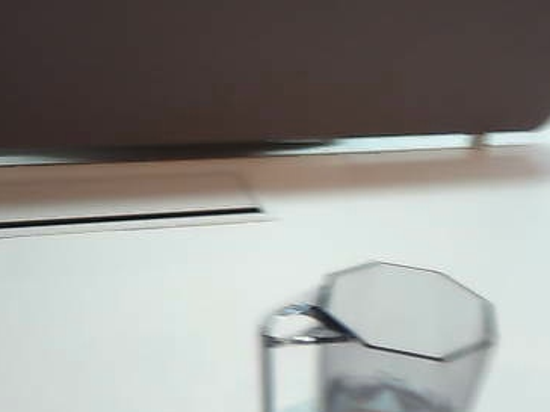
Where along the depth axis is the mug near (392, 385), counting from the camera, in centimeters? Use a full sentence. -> From the viewpoint of this photo, the mug near (392, 385) is 28.7 centimeters away.
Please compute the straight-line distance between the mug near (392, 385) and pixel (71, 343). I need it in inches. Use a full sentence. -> Taking depth into account, the mug near (392, 385) and pixel (71, 343) are 9.2 inches apart.
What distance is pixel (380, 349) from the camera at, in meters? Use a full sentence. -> Seen from the camera, pixel (380, 349) lies at a depth of 0.280 meters.
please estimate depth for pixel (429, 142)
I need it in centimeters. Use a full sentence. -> Looking through the camera, pixel (429, 142) is about 84.9 centimeters away.
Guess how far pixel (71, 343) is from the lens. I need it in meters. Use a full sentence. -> From the lens, pixel (71, 343) is about 0.434 meters away.
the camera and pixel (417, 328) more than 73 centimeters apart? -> No
